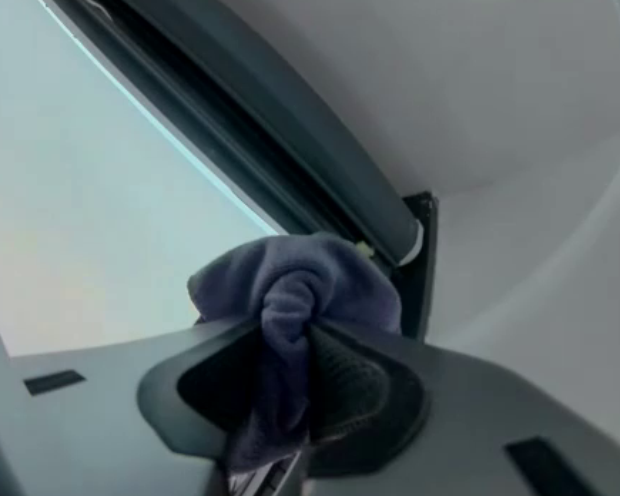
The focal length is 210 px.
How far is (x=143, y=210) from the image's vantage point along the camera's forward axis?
18.8 centimetres

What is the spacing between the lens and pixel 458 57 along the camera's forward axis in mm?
114

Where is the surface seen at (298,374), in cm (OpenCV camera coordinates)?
(-0.5, 6.5, 10.6)

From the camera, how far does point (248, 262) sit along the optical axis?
0.10m

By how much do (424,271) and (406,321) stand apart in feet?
0.17

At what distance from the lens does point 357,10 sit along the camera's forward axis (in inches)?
4.32

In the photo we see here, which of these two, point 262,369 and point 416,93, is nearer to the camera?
point 262,369

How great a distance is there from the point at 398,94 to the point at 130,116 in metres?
0.28

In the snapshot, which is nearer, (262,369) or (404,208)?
(262,369)

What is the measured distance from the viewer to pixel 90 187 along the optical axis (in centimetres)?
15.6

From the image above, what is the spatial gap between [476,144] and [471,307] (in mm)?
149

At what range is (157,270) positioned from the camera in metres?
0.20

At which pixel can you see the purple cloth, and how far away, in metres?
(297,278), 0.100 metres

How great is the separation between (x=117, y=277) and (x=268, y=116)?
0.23m

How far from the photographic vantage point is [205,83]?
10.1 centimetres

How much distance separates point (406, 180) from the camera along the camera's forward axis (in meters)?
0.24

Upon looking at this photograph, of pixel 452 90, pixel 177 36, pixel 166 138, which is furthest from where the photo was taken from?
pixel 166 138

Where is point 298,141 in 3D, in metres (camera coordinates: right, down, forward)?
(-0.007, -0.071, 0.132)
